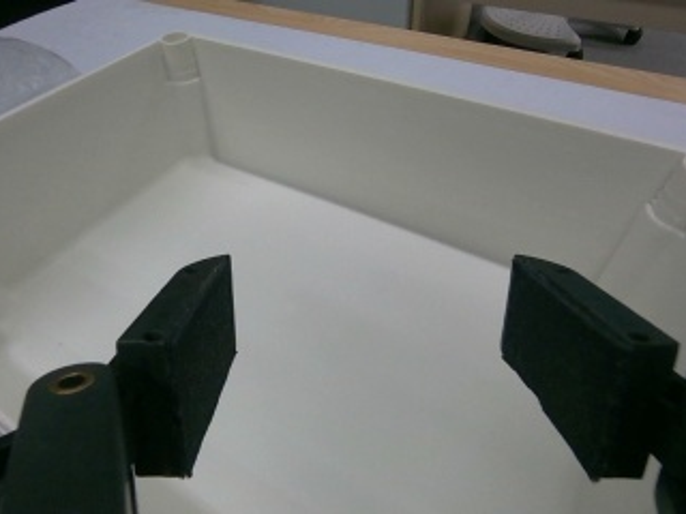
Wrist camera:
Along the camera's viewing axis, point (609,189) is 201mm out.
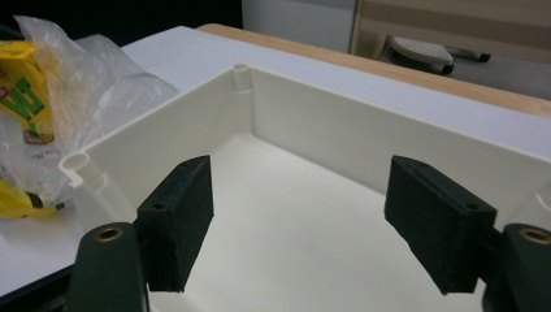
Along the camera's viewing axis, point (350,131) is 253mm out.
